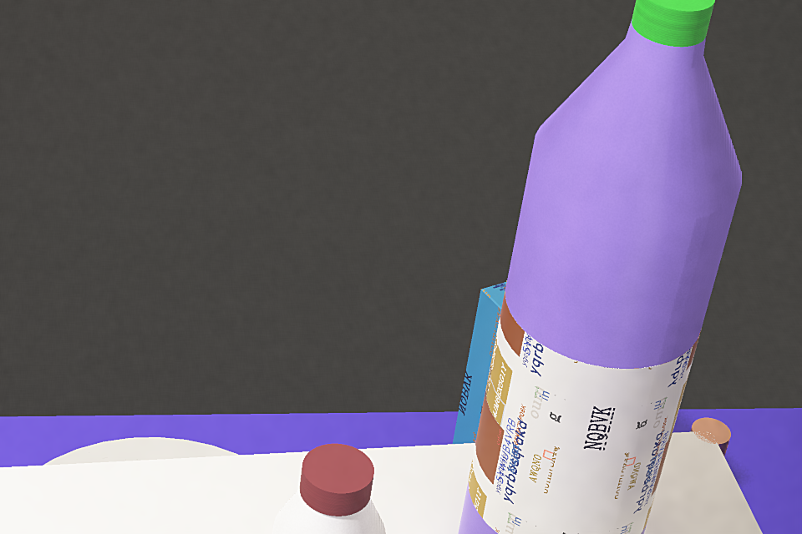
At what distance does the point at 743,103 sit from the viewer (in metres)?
2.940

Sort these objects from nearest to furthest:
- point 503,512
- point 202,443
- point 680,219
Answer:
point 680,219
point 503,512
point 202,443

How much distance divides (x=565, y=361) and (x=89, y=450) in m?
0.502

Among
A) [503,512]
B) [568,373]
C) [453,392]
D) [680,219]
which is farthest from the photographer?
[453,392]

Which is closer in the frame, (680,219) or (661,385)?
(680,219)

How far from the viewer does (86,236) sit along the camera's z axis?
2440mm

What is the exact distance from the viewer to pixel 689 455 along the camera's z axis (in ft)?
3.162

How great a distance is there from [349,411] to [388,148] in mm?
606

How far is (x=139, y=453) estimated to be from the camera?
1.190 metres

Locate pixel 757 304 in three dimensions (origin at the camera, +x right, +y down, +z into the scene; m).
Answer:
(0.492, 0.051, 2.500)

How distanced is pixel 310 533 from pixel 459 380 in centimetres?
154.6

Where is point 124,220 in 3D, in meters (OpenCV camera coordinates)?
(-0.378, -0.063, 2.480)

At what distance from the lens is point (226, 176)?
2.595m

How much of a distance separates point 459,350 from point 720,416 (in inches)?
40.84

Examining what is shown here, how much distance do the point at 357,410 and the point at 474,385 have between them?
1.092 m

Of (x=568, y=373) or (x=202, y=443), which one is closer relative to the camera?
(x=568, y=373)

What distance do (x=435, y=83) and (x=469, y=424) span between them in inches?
69.39

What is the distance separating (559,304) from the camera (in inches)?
29.83

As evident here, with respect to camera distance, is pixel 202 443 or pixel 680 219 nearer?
pixel 680 219

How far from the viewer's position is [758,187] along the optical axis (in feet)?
8.997

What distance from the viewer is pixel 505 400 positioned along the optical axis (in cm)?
80.7

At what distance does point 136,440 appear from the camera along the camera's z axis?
1196 mm

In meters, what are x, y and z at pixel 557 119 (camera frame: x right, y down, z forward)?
(0.065, -0.061, 0.746)
